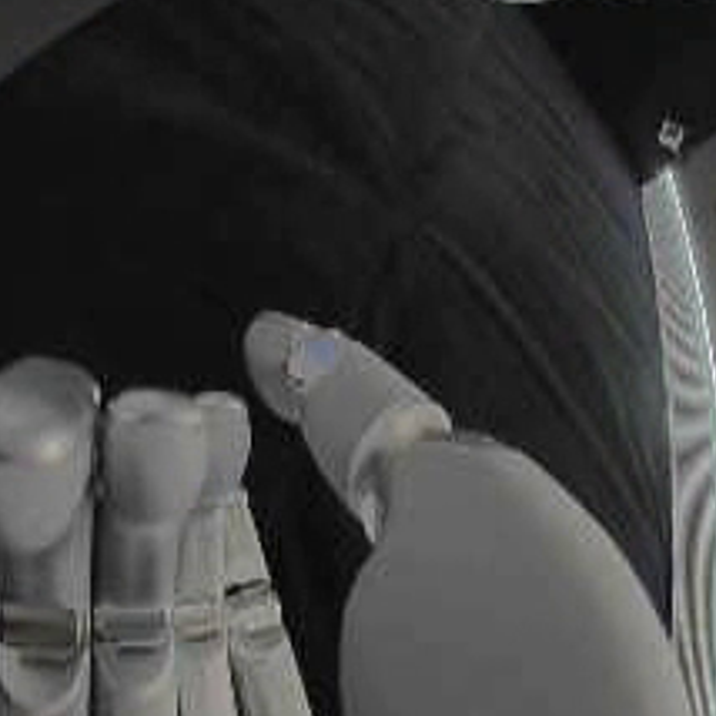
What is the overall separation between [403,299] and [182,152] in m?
0.44

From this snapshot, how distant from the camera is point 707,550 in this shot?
3.948 ft

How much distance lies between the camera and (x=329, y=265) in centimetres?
78.8

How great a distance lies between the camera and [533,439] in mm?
955

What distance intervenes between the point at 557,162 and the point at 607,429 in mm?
869

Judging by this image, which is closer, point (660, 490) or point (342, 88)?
point (342, 88)

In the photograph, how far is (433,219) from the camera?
1.01m

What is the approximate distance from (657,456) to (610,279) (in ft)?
1.76

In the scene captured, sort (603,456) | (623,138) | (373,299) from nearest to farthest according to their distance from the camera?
(373,299), (603,456), (623,138)

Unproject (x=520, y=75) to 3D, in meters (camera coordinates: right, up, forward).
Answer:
(0.665, 0.966, 1.746)

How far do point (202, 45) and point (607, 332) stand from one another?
51.27 inches

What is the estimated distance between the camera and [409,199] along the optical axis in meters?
0.98

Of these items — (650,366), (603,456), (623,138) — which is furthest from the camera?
(623,138)

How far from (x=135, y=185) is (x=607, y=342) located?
4.406ft

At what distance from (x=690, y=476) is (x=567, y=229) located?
2.600 feet

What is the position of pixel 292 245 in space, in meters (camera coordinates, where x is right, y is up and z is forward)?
(-0.106, 0.152, 0.753)

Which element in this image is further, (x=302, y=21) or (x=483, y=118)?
(x=483, y=118)

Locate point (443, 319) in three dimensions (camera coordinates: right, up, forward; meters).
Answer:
(0.171, 0.065, 0.911)

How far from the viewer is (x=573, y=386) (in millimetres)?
1132

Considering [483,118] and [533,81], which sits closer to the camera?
[483,118]

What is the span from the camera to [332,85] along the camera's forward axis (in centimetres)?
97.2

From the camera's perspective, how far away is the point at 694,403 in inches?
57.69

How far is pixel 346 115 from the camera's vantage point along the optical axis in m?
0.96
